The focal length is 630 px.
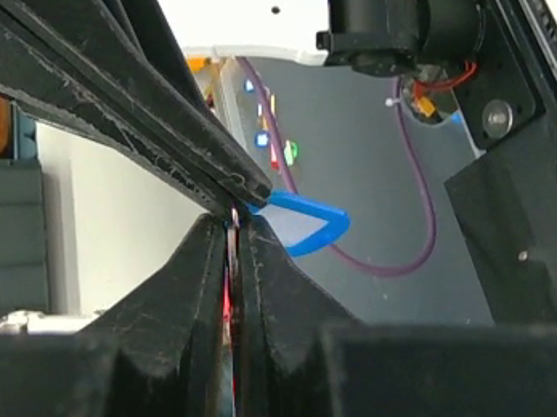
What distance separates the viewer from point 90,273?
2.224m

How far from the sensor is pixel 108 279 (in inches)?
88.21

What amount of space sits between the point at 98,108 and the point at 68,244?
223.5 cm

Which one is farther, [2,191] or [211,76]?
[2,191]

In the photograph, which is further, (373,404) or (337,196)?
(337,196)

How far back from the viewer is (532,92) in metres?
0.469

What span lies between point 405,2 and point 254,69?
0.470 meters

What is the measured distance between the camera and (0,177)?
220.2 cm

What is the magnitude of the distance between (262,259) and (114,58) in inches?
1.89

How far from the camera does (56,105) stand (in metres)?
0.119

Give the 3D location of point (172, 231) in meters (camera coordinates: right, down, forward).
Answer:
(-0.403, 0.085, 2.396)

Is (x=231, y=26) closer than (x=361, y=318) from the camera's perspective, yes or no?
Yes

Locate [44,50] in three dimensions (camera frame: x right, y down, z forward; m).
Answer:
(-0.045, -0.030, 0.116)

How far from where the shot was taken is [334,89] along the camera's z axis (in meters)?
0.721

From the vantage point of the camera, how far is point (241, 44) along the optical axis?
444mm

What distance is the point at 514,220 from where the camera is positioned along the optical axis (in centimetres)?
50.1

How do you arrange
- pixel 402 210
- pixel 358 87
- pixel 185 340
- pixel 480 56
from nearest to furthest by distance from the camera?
pixel 185 340 < pixel 480 56 < pixel 402 210 < pixel 358 87

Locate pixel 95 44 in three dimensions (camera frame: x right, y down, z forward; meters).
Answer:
(-0.035, -0.032, 0.117)

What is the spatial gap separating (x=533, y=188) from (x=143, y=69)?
1.385 feet

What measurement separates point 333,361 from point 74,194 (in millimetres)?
2401

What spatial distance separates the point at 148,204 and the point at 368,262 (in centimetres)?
181.9

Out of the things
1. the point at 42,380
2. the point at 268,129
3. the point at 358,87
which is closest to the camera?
the point at 42,380

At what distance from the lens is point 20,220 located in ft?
7.100
